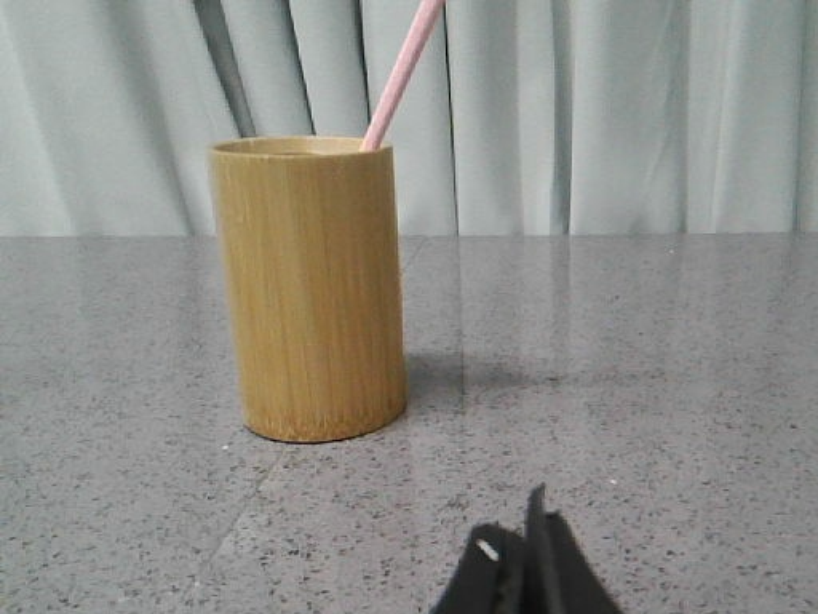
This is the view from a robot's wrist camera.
| the holder at (313, 285) separation from fingertips (inches) | 9.7 |
| Hand cam up/down from the tool axis for the chopstick at (403, 71) | up |
| sideways offset of the chopstick at (403, 71) from fingertips (inches; count left as positive) | 1.9 |
| the chopstick at (403, 71) distance to camera (inches) | 12.9 |
